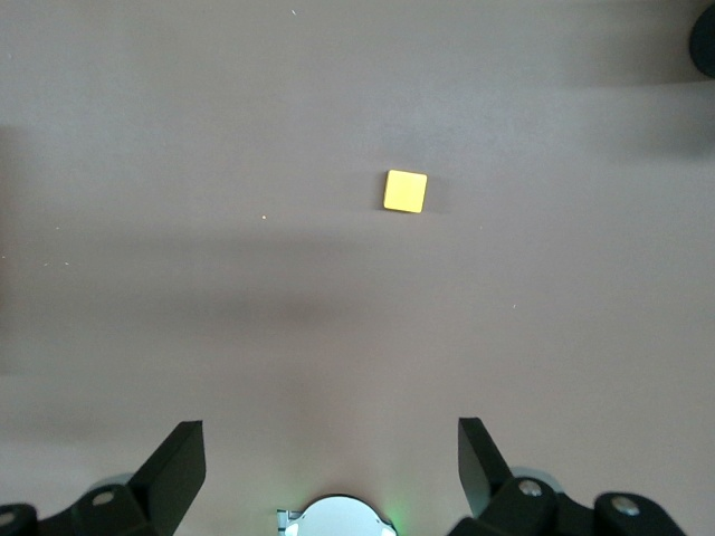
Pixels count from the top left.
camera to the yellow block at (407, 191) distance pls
0.564 metres

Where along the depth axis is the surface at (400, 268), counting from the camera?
0.635 metres

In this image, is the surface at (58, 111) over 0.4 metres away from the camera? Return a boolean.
true

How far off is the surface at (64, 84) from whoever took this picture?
0.595 metres

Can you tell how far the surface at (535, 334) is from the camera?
0.648 metres

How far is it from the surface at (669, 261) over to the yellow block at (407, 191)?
0.398 metres

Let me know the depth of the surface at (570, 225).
0.610 metres

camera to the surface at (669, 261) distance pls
0.615 metres

